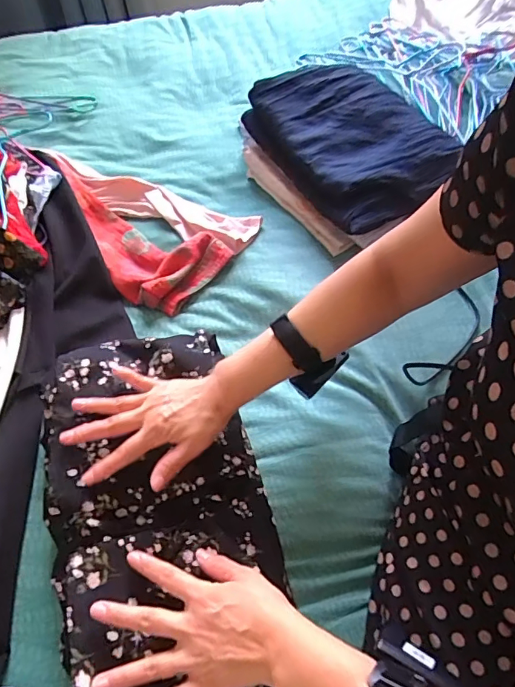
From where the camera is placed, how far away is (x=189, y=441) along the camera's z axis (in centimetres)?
47.7

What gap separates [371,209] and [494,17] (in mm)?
660

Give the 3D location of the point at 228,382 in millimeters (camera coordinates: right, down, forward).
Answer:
(-30, 40, 483)

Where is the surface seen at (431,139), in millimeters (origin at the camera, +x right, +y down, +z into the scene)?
(262, -306, 706)

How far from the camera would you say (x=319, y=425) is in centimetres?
56.8

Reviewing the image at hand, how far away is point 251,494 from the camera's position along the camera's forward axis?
19.89 inches

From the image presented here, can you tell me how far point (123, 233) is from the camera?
750 millimetres

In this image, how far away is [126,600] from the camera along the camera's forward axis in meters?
0.429

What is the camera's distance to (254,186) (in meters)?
0.811

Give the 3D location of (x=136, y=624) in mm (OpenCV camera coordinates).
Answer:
(-104, 240, 401)

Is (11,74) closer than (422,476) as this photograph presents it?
No

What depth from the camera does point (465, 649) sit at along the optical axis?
0.405m

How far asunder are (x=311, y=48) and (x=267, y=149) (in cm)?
41.5

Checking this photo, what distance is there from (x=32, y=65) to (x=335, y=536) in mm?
1131

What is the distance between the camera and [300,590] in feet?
1.627

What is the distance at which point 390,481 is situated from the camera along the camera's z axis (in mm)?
553

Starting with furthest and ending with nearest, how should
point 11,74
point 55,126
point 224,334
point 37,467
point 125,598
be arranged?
point 11,74, point 55,126, point 224,334, point 37,467, point 125,598

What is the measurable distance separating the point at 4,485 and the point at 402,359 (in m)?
0.501

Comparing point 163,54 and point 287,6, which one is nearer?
point 163,54

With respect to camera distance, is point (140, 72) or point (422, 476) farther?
point (140, 72)

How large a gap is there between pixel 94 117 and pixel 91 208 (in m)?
0.291

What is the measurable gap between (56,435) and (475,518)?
0.403 m

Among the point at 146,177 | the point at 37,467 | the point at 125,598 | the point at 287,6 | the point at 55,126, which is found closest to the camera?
the point at 125,598
